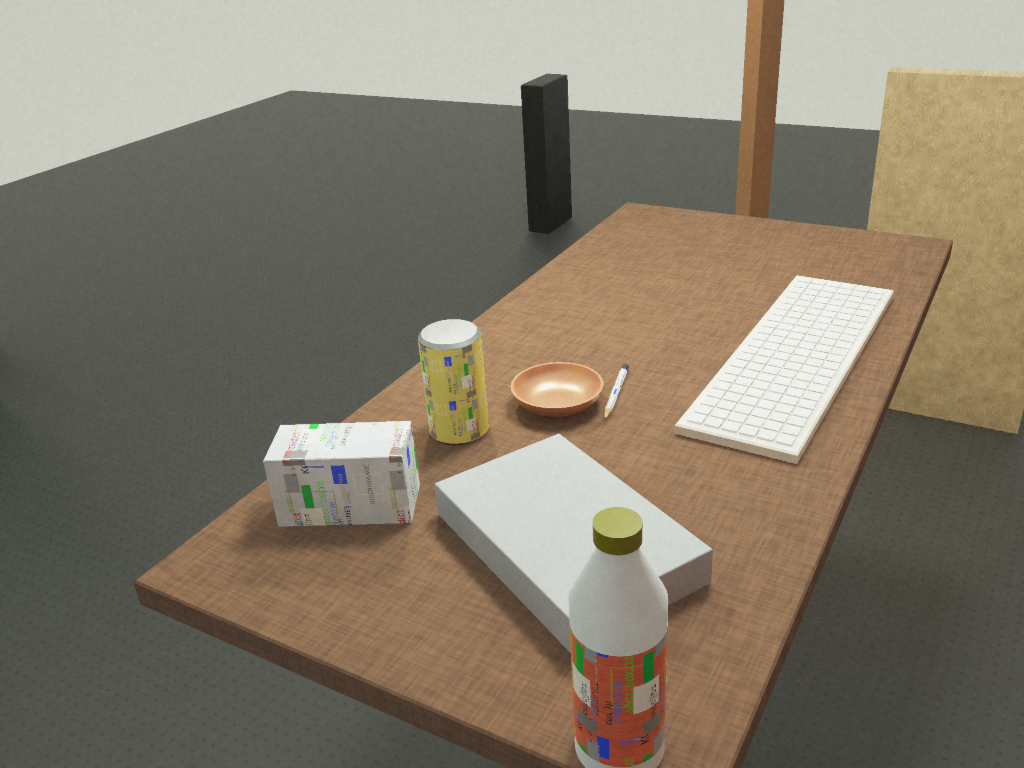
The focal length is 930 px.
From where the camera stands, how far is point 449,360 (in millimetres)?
944

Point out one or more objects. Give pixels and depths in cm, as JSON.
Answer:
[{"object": "can", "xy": [454, 381], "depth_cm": 95.7}, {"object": "bottle", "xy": [618, 648], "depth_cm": 56.5}]

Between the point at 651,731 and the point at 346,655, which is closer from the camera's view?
the point at 651,731

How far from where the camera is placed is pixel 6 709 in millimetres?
1747

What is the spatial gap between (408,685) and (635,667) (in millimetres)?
214

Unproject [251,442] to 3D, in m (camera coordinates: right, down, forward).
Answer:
(-0.705, 0.158, 2.518)

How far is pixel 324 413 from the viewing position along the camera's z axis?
2629mm

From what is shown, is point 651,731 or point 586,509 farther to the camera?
point 586,509

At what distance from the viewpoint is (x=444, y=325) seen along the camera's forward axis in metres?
0.978

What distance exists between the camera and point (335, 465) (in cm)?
85.6

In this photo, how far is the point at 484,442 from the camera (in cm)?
100.1

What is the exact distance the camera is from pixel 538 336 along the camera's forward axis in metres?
1.214

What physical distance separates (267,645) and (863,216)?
3.470 metres

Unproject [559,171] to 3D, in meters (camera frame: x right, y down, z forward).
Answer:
(0.190, -0.851, 3.728)

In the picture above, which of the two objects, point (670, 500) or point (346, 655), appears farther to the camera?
point (670, 500)

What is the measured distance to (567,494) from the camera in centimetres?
84.8

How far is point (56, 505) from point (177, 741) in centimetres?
91.5

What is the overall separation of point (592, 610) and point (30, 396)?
2723mm
